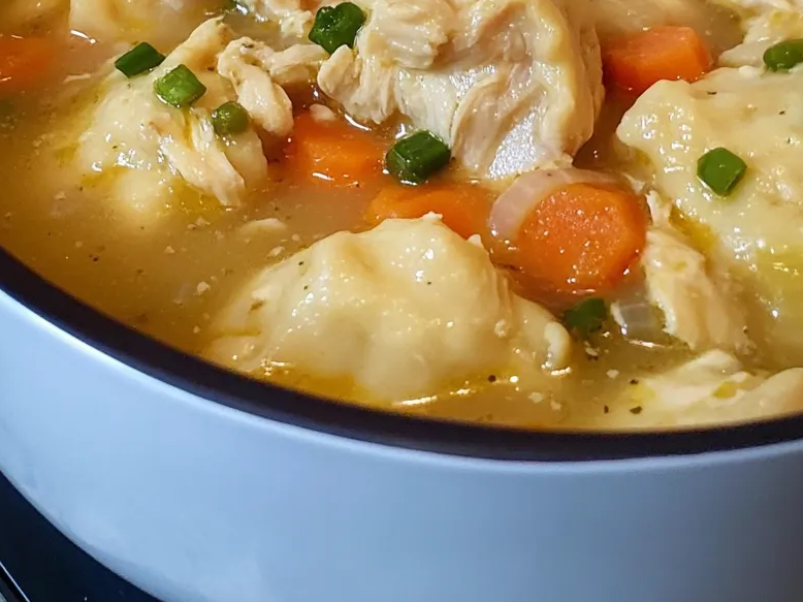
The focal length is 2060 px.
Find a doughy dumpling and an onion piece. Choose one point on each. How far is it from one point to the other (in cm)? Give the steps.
Doughy dumpling: pixel (388, 318), depth ≈ 33.1 cm
Onion piece: pixel (535, 195), depth ≈ 36.3 cm
Offset in the image plane ≈ 3.1 cm
Depth offset = 36.3 − 33.1 = 3.2 cm
Straight-line distance = √(offset in the image plane² + depth offset²) = √(3.1² + 3.2²) = 4.5 cm
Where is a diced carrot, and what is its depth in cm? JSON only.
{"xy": [581, 240], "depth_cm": 35.5}
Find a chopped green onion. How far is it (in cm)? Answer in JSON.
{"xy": [795, 55], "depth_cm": 38.3}
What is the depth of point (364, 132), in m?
0.384
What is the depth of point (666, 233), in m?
0.354
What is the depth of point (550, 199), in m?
0.361
